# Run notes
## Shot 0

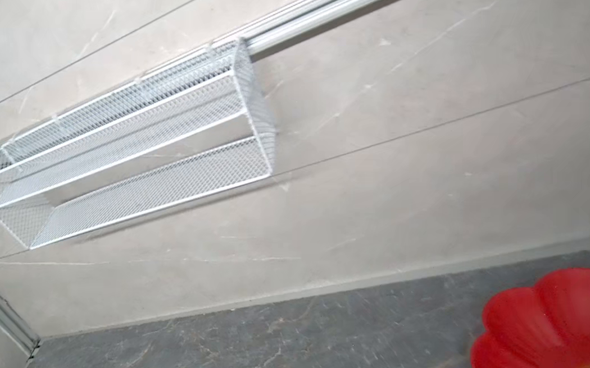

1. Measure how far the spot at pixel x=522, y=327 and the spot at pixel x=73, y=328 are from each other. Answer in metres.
It comes to 0.87 meters.
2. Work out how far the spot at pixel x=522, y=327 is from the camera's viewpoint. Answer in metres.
Approximately 0.52 meters.
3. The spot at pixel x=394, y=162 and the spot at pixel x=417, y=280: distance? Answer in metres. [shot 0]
I get 0.19 meters.
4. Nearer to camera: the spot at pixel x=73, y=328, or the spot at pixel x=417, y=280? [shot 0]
The spot at pixel x=417, y=280 sits closer.
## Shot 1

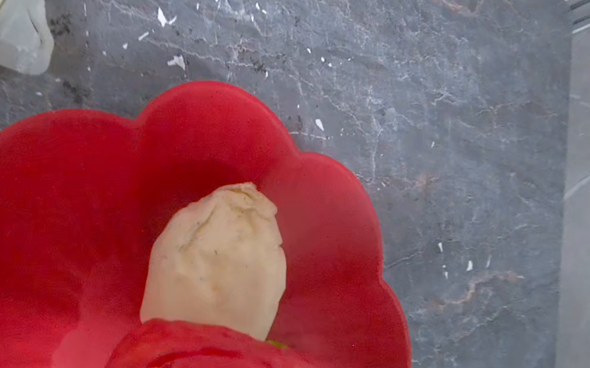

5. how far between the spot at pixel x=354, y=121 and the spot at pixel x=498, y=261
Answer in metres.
Looks like 0.23 meters.
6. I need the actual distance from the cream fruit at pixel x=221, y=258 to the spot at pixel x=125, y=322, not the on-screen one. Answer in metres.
approx 0.08 meters
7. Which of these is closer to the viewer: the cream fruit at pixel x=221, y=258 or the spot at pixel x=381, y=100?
Looks like the cream fruit at pixel x=221, y=258.
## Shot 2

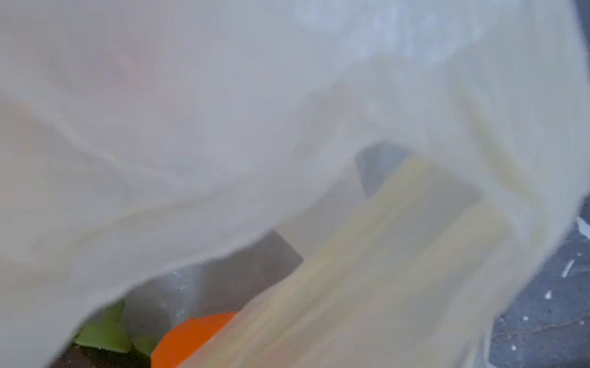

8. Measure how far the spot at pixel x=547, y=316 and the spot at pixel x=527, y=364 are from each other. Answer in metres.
Around 0.02 meters, point to point.
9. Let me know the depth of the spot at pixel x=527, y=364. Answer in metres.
It's 0.17 meters away.
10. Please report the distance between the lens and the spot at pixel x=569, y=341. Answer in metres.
It's 0.17 meters away.
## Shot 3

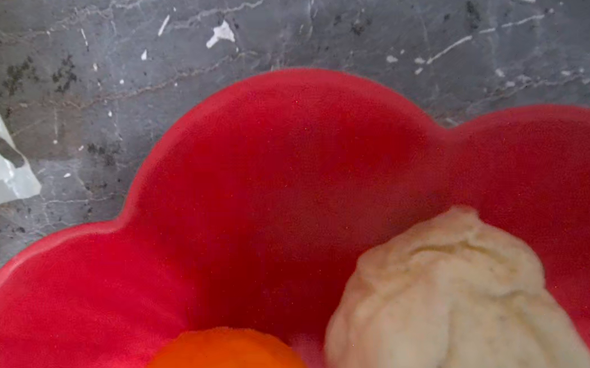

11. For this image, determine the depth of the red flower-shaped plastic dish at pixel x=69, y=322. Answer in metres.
About 0.10 meters from the camera.
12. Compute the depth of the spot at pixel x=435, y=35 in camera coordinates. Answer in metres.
Roughly 0.16 meters from the viewpoint.
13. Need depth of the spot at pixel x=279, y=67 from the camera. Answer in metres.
About 0.16 meters from the camera.
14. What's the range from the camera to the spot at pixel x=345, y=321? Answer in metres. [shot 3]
The depth is 0.11 meters.
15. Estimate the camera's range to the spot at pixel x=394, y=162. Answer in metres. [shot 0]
0.60 meters or so.
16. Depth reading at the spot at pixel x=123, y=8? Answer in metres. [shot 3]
0.15 meters or so.
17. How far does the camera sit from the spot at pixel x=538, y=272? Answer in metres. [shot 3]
Looks like 0.11 meters.
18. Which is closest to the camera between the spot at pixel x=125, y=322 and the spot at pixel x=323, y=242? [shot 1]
That's the spot at pixel x=125, y=322.
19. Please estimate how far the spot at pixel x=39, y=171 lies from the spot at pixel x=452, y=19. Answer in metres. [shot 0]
It's about 0.59 meters.
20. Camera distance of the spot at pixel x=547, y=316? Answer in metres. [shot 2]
The depth is 0.18 meters.
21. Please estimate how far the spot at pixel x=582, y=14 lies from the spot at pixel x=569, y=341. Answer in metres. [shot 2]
0.13 meters
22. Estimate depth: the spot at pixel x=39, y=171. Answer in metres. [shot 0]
0.53 meters or so.
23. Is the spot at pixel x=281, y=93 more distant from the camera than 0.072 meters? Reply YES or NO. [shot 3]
YES
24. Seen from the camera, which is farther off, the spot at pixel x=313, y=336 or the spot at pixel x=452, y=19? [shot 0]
The farther one is the spot at pixel x=313, y=336.
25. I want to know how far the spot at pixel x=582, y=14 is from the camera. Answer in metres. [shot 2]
Somewhere near 0.20 meters.
